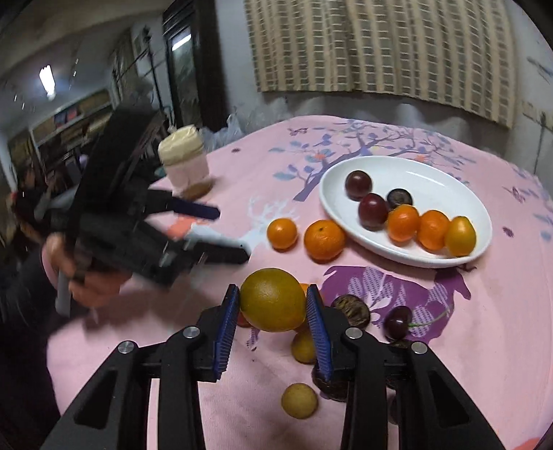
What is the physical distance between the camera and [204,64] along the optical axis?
122.7 centimetres

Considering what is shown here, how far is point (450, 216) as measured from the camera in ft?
0.838

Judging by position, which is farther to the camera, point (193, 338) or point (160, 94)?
point (160, 94)

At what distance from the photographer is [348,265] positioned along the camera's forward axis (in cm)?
22.4

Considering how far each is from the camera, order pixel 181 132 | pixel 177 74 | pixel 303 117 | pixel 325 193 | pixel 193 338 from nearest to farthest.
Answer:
pixel 193 338 → pixel 325 193 → pixel 181 132 → pixel 303 117 → pixel 177 74

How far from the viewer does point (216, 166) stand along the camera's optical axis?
0.488 metres

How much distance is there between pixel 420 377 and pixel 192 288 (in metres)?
0.229

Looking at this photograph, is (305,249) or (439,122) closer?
(305,249)

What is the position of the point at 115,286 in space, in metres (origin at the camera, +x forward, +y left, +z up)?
(0.159, 0.145, -0.054)

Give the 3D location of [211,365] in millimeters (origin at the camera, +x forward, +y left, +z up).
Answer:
(63, 22, -48)

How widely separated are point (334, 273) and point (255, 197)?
0.631ft

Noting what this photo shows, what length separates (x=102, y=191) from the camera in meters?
0.113

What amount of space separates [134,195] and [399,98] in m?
1.144

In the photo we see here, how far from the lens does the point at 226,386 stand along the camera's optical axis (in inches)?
5.53

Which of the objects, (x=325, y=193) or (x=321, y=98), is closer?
(x=325, y=193)

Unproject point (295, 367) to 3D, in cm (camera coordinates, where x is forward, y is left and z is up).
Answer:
(15.0, -1.6, -11.2)

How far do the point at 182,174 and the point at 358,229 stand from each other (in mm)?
292

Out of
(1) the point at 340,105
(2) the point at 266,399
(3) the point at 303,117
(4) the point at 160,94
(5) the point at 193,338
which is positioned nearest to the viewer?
(5) the point at 193,338

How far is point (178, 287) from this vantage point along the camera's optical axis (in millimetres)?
231

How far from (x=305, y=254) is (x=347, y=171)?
0.175 metres

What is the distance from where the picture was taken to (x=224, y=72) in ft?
4.536

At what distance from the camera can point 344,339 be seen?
0.240 feet

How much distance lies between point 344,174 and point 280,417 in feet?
1.091
